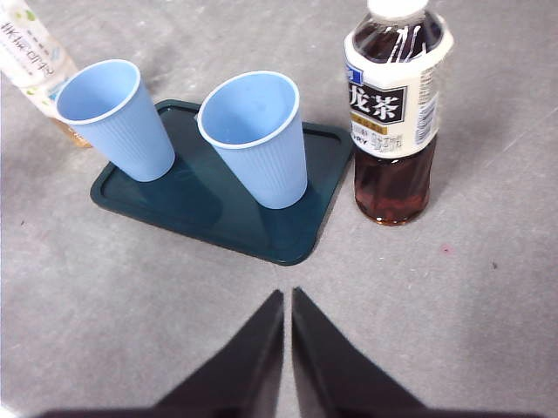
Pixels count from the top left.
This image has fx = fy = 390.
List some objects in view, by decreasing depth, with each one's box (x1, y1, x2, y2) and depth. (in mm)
- dark green tray: [91, 100, 352, 265]; 409 mm
- blue cup: [56, 59, 175, 182]; 407 mm
- white patterned bottle: [0, 0, 90, 147]; 390 mm
- blue cup: [197, 71, 308, 209]; 366 mm
- brown tea bottle: [344, 0, 453, 225]; 220 mm

